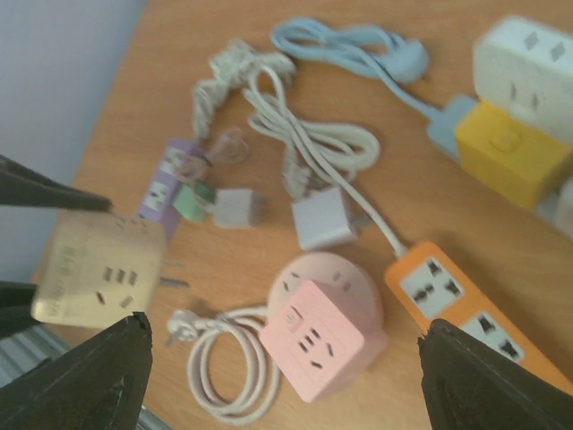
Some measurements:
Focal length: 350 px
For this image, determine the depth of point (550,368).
Approximately 21.0 cm
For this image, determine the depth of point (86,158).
Approximately 64.0 cm
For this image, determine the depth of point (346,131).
Approximately 34.8 cm
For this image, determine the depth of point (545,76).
Approximately 16.1 cm
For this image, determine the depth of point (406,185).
Approximately 32.1 cm
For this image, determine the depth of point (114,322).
Approximately 19.6 cm
